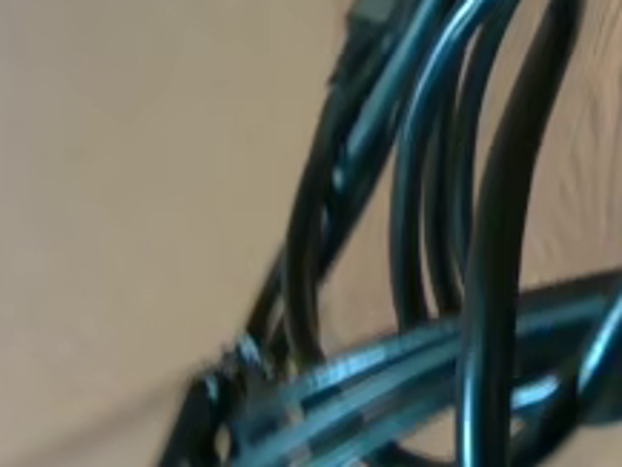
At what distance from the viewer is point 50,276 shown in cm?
82.8

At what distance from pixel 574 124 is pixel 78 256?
1.505 ft

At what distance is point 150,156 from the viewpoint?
0.78 metres

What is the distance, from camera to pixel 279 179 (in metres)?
0.90

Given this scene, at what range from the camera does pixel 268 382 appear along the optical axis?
0.16 metres

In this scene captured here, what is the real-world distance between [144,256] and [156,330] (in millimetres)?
134

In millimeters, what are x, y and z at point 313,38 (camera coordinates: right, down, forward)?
(5, -160, 774)

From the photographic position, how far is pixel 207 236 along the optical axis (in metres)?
0.91

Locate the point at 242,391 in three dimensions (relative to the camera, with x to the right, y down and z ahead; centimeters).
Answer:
(-1.1, 2.7, 16.5)

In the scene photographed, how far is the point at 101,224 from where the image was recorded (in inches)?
32.07

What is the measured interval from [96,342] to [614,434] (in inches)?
20.08

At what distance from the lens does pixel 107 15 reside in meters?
0.64

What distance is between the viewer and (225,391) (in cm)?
16.5

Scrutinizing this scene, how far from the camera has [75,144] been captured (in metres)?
0.72

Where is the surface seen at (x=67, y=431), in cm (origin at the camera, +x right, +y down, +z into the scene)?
(-24.7, 20.6, 105.4)
